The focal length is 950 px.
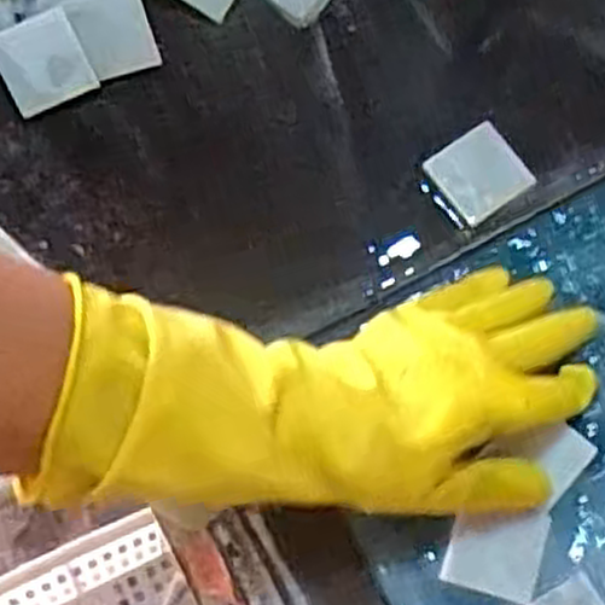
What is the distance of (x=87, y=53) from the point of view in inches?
23.77

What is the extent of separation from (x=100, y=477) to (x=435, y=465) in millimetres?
156

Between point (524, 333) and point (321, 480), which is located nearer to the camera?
point (321, 480)

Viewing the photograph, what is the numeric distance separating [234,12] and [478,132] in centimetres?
17.4

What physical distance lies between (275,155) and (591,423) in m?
0.248

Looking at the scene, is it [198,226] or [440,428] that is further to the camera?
[198,226]

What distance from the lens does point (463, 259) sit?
1.845 feet

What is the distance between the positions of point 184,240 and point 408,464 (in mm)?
213

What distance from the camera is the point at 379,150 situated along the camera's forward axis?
58.6cm

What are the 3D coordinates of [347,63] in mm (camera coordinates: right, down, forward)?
(29, -149, 608)

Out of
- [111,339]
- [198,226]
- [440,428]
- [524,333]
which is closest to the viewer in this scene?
[111,339]

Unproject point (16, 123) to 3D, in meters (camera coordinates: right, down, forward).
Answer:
(-0.171, -0.107, 0.620)

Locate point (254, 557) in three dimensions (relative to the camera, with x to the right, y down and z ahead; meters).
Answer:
(-0.026, 0.140, 0.526)

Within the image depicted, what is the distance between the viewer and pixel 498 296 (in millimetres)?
536

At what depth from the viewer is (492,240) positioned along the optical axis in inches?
22.14

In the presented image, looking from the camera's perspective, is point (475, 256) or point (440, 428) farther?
point (475, 256)

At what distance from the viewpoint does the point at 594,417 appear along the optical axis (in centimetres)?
51.6

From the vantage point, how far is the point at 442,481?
0.471 meters

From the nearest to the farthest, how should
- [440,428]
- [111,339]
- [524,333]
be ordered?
[111,339] → [440,428] → [524,333]

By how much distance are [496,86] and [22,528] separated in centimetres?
82.3

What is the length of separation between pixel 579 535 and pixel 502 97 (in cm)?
26.6

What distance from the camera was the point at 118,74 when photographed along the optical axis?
616 mm

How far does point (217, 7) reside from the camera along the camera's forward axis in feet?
2.036
